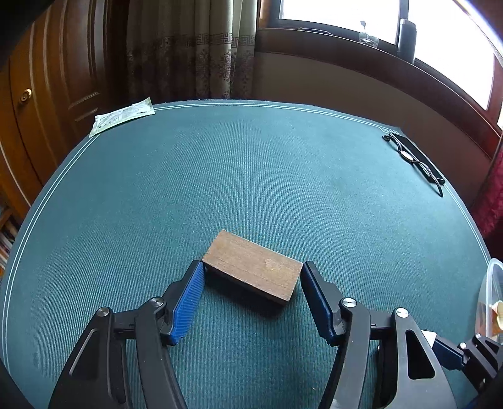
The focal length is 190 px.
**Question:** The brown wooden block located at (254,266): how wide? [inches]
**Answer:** approximately 1.1 in

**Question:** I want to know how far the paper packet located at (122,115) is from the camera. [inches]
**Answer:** approximately 11.6 in

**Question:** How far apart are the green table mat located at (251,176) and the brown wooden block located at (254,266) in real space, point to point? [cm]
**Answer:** approximately 10.9 cm

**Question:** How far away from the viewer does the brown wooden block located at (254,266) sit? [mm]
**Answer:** approximately 113 mm

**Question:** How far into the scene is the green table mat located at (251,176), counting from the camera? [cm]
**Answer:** approximately 19.7 cm

